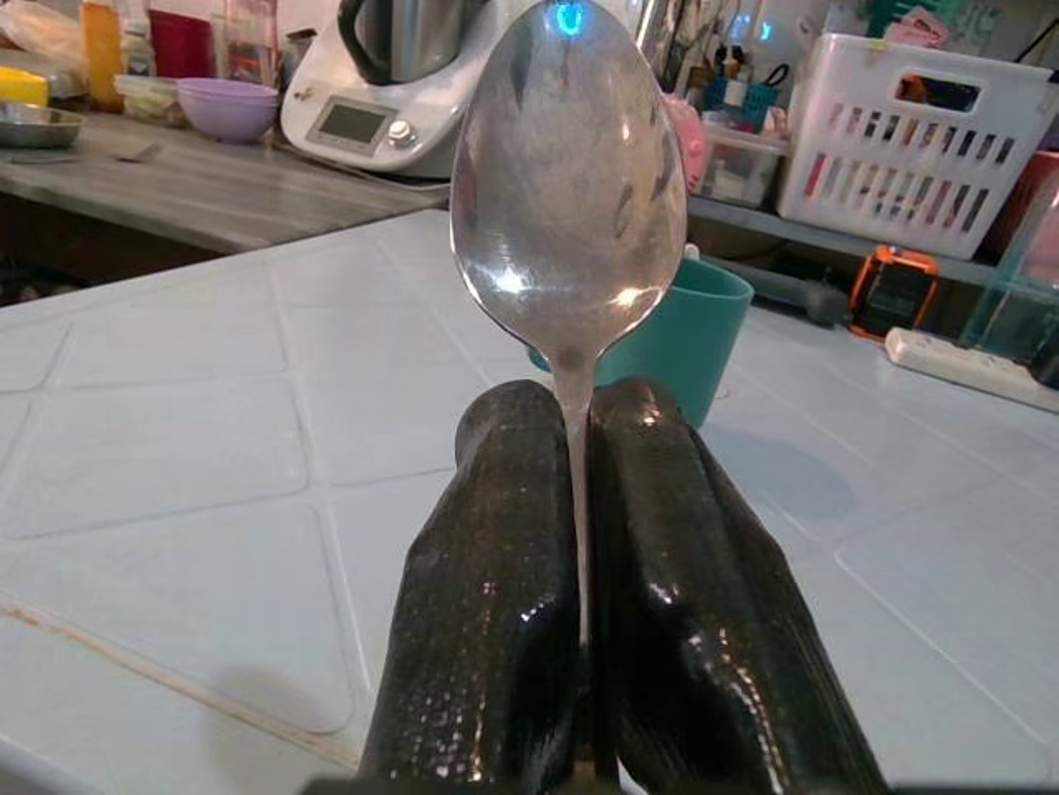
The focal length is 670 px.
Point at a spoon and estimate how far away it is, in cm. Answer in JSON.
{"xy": [568, 178], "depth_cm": 11.4}
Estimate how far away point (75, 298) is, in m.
0.40
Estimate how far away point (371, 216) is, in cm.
76.0
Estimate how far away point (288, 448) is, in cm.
29.7
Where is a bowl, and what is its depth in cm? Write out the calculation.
Position in the image: (234, 120)
Endpoints: (218, 138), (228, 93)
Size in the image = √((228 - 218)² + (138 - 93)²) = 46 px
True size ≈ 6.7 cm
Depth = focal length · true size / size in the image = 670 · 6.7 / 46 = 97.6 cm
